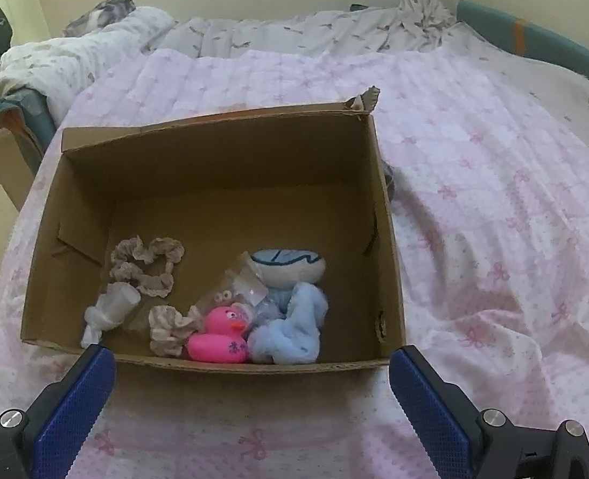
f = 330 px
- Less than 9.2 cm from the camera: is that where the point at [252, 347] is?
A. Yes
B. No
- B.
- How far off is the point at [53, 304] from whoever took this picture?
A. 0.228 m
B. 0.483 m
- A.
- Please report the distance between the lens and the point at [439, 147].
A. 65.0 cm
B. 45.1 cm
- B.
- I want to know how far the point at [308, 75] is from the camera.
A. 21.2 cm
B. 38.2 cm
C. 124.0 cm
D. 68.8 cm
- D.
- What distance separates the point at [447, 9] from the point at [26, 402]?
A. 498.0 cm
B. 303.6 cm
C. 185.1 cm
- C.
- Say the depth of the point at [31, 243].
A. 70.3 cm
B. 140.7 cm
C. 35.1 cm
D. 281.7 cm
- C.
